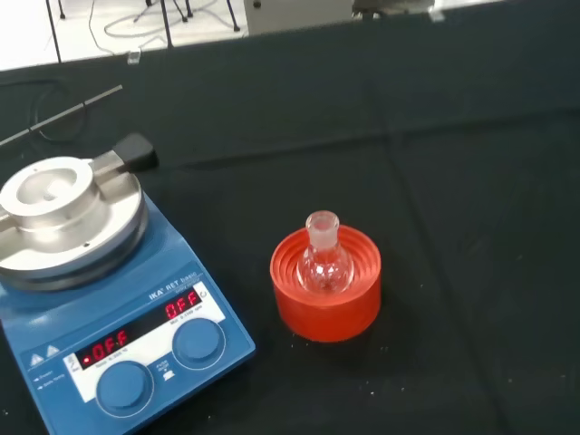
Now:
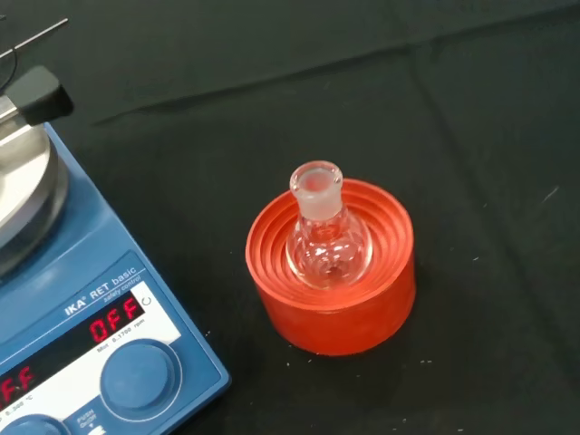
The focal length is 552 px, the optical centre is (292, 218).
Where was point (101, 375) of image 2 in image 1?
[173, 339]
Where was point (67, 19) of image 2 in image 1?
[121, 86]
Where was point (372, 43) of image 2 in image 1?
[361, 130]
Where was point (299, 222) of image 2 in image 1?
[307, 250]
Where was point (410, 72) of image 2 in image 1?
[388, 154]
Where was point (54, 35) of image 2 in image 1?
[114, 99]
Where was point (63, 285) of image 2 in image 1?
[147, 280]
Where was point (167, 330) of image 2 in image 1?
[216, 314]
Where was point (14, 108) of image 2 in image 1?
[121, 160]
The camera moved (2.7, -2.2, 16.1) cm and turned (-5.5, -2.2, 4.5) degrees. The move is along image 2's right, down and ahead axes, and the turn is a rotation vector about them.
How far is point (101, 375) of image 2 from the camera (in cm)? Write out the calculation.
In image 1: (173, 339)
Lens distortion: small
Corrected for the turn = (173, 339) rotated by (5.5, 2.2, -4.5) degrees = (204, 292)
Parallax in x = 204 − 101 = 103 px
Pixels from centre = 204 − 292 = -88 px
Depth = (focal length × move right − pixels from centre × move ahead) ÷ parallax = (552 × 2.7 − (-88) × 16.1) ÷ 103 = (1490.4 − (-1416.8)) ÷ 103 = 2907.2 ÷ 103 = 28.2 cm
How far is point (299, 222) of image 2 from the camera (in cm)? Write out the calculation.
In image 1: (307, 250)
Lens distortion: small
Corrected for the turn = (307, 250) rotated by (5.5, 2.2, -4.5) degrees = (329, 195)
Parallax in x = 329 − 299 = 30 px
Pixels from centre = 329 − 292 = 37 px
Depth = (focal length × move right − pixels from centre × move ahead) ÷ parallax = (552 × 2.7 − 37 × 16.1) ÷ 30 = (1490.4 − 595.7) ÷ 30 = 894.7 ÷ 30 = 29.8 cm
